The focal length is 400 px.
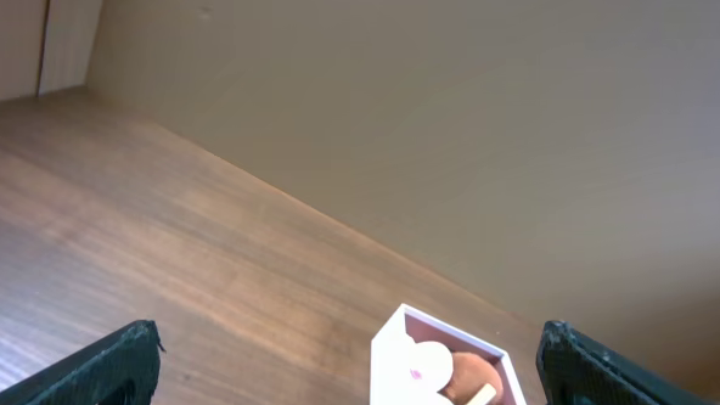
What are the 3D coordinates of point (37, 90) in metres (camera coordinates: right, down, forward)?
(-0.568, -0.197, 0.674)

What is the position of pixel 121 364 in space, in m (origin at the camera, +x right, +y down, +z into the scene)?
(-0.049, 0.033, 0.079)

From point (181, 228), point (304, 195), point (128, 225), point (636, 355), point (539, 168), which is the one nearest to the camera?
point (128, 225)

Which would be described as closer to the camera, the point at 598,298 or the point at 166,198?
the point at 166,198

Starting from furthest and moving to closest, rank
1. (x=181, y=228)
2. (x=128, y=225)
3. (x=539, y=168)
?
(x=539, y=168), (x=181, y=228), (x=128, y=225)

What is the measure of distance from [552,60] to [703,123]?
0.286 metres

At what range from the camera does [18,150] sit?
0.556 metres

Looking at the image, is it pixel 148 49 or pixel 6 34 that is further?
pixel 148 49

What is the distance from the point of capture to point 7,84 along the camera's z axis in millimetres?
615

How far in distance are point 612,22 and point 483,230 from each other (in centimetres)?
42.3

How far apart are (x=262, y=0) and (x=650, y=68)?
66.3 cm

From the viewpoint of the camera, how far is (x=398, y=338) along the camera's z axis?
20.91 inches

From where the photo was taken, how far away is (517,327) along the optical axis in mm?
865

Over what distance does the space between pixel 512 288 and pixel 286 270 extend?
52.3 centimetres

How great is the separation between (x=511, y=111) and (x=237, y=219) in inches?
20.54

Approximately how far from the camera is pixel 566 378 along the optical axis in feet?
0.276

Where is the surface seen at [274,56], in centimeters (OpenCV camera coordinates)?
(-15.7, -26.7, 71.7)

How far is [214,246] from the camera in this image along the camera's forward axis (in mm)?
603

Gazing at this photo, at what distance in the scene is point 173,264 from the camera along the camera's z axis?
0.535 metres

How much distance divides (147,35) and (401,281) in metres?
0.675

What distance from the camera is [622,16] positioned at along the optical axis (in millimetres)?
627

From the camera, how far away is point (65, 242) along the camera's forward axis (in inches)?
18.79
